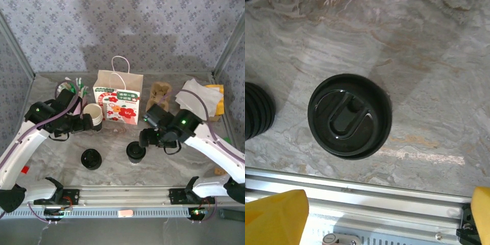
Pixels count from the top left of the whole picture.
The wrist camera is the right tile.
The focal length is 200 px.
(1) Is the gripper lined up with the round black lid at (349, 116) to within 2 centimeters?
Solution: no
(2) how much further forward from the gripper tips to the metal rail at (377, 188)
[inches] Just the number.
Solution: 7.4
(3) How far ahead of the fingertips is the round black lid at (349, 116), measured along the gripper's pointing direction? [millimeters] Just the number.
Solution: 103
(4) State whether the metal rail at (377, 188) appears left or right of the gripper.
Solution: left
